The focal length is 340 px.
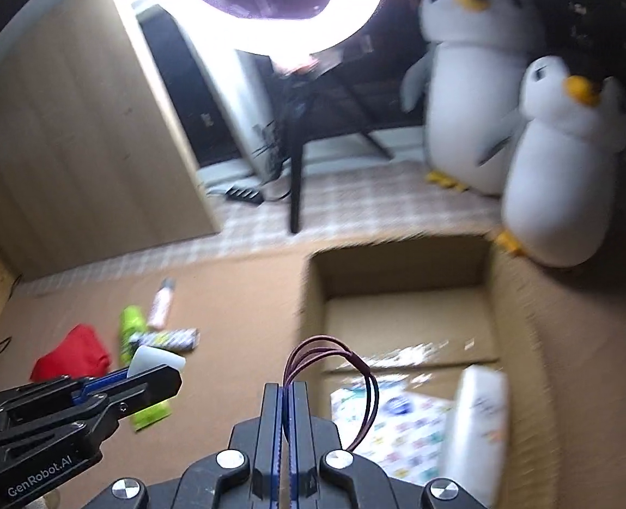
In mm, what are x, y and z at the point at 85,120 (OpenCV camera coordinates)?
(-300, -198, 358)

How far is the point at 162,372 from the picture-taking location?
0.143 metres

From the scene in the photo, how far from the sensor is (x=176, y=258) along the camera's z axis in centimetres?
45.4

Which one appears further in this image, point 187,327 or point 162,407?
point 187,327

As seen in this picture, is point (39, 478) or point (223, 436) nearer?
point (39, 478)

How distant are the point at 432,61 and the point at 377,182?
0.605ft

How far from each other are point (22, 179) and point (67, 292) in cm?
22.9

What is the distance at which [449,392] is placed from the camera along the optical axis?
23.9 cm

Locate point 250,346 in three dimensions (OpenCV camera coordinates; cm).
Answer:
(-6.2, 9.1, 32.2)

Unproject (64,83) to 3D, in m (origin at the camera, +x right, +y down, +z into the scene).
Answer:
(-0.321, -0.251, 0.320)

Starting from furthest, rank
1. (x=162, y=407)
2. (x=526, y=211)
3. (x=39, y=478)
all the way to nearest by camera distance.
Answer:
1. (x=162, y=407)
2. (x=526, y=211)
3. (x=39, y=478)

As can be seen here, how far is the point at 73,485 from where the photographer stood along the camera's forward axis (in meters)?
0.243

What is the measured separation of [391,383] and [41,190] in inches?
23.50

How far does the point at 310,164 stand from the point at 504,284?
13.94 inches

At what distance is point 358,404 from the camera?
24.5 centimetres

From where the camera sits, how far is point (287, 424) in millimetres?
100

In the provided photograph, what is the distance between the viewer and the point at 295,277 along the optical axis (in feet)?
1.206

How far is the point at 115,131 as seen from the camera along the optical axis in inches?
14.58

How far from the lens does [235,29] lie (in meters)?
0.295

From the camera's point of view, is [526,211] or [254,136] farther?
[254,136]

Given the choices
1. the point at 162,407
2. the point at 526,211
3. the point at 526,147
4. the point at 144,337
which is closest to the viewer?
the point at 526,147

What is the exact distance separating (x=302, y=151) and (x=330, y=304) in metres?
0.183

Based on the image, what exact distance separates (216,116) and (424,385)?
0.466 metres
